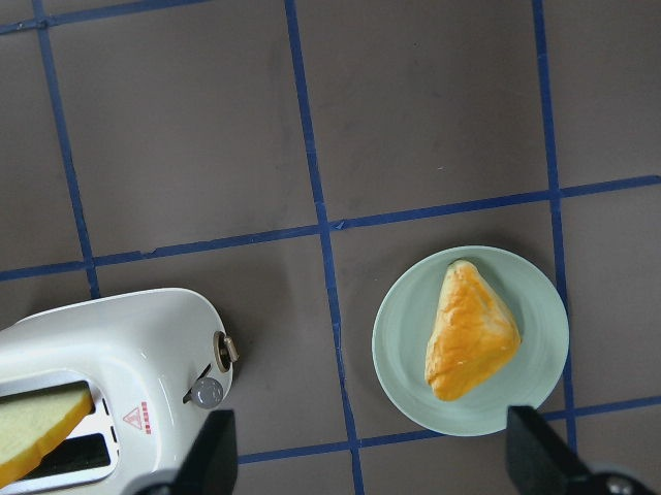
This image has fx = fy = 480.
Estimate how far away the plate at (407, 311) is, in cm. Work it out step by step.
Physical span: about 20.2 cm
Edge pixels: (386, 393), (552, 286)
Span in pixels = sqrt((552 - 386)^2 + (393 - 286)^2) = 197 px
Distance from the camera = focal length * physical span / span in pixels = 480 * 20.2 / 197 = 49.2 cm
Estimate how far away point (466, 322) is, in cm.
46.1
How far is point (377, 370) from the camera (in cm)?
49.3
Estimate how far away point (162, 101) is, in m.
0.474
